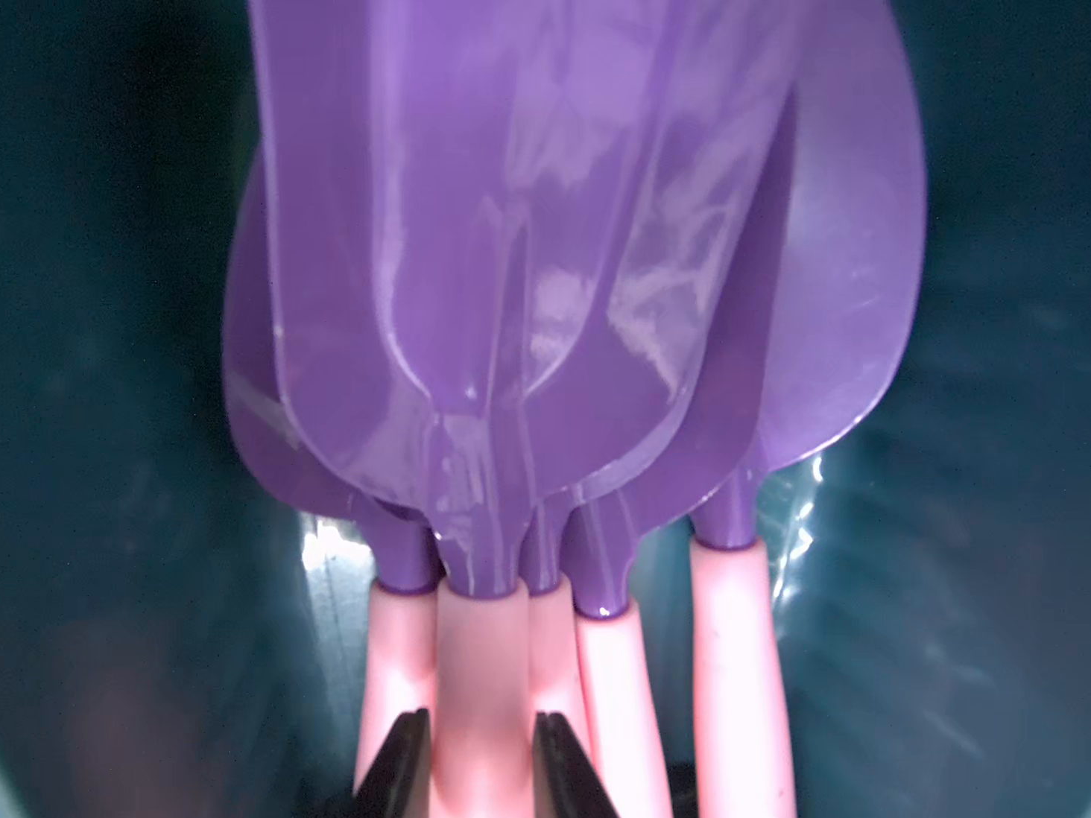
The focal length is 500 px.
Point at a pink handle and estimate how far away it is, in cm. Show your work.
Pixel: (743, 728)
Endpoints: (695, 720), (786, 713)
Apparent size = sqrt((786 - 695)**2 + (720 - 713)**2) = 91 px
True size ~ 2.1 cm
Depth = focal length * true size / apparent size = 500 * 2.1 / 91 = 11.5 cm
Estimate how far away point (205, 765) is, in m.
0.087
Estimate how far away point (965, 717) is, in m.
0.104
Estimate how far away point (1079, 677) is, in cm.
8.6
